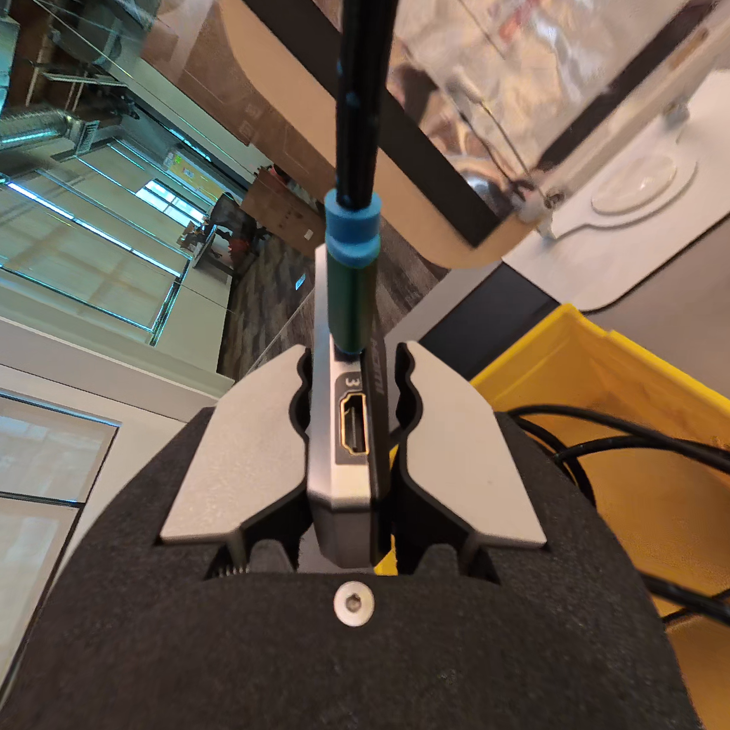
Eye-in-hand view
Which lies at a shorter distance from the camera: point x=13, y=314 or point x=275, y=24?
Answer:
I'd say point x=275, y=24.
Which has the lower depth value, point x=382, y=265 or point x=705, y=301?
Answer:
Going with point x=705, y=301.
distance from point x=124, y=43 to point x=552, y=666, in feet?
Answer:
Just about 23.8 feet.
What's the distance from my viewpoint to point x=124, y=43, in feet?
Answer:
Somewhere near 15.2 feet.
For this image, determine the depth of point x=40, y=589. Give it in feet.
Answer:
Somewhere near 5.9 feet.
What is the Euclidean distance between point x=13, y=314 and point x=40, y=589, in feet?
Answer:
Best guess: 6.5 feet.
